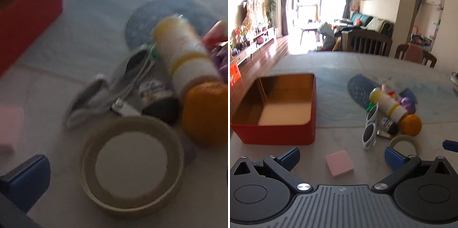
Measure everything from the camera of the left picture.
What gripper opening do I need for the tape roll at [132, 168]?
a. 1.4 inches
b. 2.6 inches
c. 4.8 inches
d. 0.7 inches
b

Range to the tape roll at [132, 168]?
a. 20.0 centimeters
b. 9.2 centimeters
a

